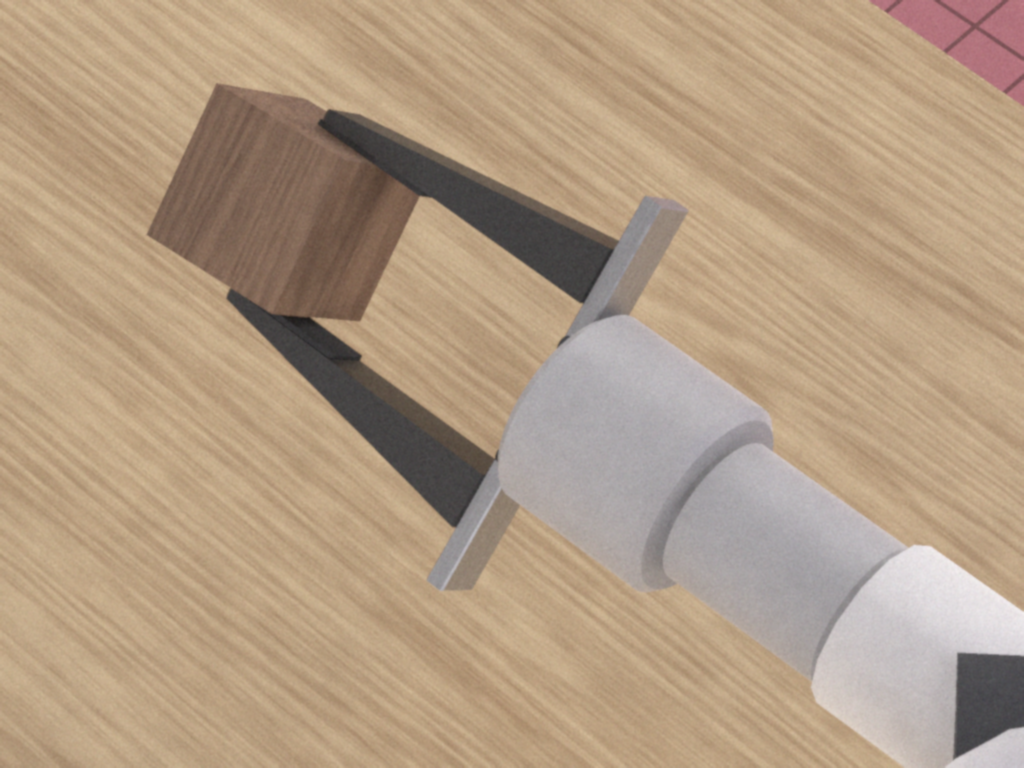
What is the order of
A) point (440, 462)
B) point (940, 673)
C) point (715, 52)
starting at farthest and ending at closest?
point (715, 52), point (440, 462), point (940, 673)

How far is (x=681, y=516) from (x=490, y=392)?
6.70 inches

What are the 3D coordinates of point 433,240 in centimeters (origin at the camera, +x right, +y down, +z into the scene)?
(-2.4, -4.3, 127.4)

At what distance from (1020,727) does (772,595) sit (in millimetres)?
80

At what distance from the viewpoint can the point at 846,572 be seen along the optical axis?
1060mm

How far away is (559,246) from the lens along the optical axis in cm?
111.2

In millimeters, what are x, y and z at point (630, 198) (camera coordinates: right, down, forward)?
(36, -56, 1280)

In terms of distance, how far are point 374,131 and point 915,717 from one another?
8.90 inches

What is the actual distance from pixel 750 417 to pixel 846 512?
0.120ft

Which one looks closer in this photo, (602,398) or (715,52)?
(602,398)

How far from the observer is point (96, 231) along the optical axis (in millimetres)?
1281

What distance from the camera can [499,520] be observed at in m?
1.130

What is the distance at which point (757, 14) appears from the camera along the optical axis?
132.2cm

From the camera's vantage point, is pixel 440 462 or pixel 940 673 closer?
pixel 940 673

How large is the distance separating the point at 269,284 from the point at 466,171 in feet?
0.201

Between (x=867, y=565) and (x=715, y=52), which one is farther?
(x=715, y=52)

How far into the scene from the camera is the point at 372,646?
1.188m

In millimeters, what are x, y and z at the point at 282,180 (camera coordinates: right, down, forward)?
(-62, -55, 1137)

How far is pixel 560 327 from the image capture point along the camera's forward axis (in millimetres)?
1252

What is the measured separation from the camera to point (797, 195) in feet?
4.195

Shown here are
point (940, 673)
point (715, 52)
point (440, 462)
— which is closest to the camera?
point (940, 673)

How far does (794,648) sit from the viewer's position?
1.068 metres

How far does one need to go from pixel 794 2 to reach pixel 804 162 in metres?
0.065
